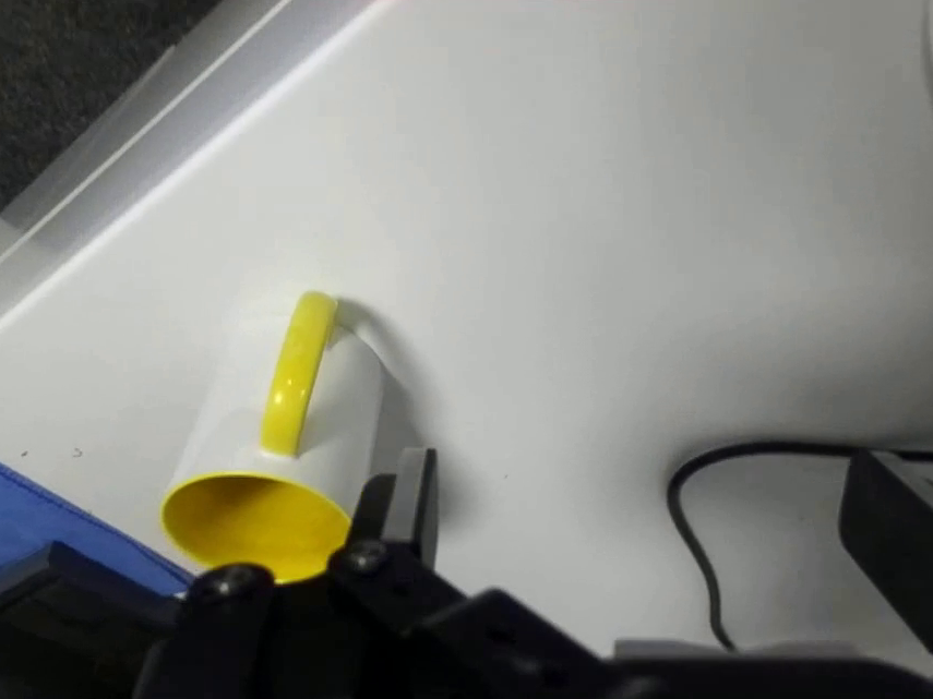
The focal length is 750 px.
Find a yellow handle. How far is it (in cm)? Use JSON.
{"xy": [313, 317], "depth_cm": 31.0}
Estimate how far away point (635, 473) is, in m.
0.434
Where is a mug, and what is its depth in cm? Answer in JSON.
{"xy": [275, 459], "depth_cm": 29.1}
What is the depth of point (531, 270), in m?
0.336
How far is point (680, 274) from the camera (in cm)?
33.5
